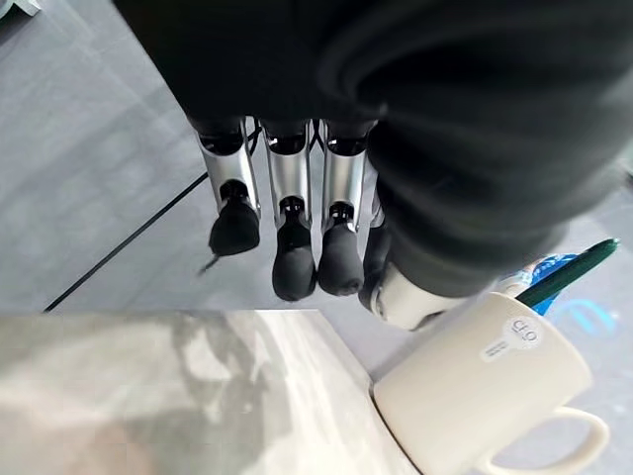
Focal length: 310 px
- I'd like the distance from the camera to point 243,156. Reply in plain English.
- From the viewpoint of this photo, point 243,156 is 12.7 cm away.
- Point 437,289 and point 169,358: distance? Reply in plain English.
- Straight-line distance, point 437,289 to point 169,358: 8.3 cm.
- In this image, is point 370,116 over 3.9 cm away from the camera? Return a boolean.
- True
- For this image, is point 9,332 less than 2.7 cm away from the camera? Return a boolean.
- False
- Does point 437,289 lie farther from the camera than point 57,353? Return a boolean.
- True
